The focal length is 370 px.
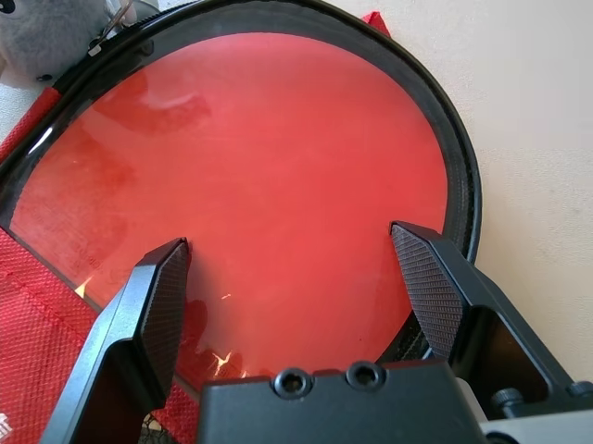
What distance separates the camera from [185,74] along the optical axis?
155 millimetres

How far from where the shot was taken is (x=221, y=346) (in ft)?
0.38

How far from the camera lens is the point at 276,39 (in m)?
0.16

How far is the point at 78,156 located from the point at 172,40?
6.7cm

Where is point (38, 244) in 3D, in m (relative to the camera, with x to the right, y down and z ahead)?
(-0.085, 0.008, 0.122)

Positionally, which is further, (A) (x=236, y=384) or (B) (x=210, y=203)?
(B) (x=210, y=203)

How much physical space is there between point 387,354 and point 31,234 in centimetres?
12.7

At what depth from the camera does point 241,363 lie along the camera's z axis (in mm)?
113

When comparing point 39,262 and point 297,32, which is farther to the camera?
point 297,32

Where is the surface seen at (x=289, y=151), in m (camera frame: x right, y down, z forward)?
(-0.001, -0.028, 0.143)

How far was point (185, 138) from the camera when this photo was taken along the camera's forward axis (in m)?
0.14

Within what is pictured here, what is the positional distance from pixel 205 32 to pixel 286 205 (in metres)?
0.09

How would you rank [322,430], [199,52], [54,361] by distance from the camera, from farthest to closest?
1. [199,52]
2. [54,361]
3. [322,430]

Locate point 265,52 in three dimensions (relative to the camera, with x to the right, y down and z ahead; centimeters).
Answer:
(-1.2, -7.5, 16.1)

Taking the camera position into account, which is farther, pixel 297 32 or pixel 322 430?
pixel 297 32

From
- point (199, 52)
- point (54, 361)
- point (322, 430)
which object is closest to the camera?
point (322, 430)

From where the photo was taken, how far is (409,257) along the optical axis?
0.12 metres

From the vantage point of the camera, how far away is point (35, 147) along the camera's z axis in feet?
0.44

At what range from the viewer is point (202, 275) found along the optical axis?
12.2 cm

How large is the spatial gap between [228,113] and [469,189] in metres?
0.10

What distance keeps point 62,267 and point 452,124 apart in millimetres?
159

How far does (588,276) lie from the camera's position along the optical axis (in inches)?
5.51
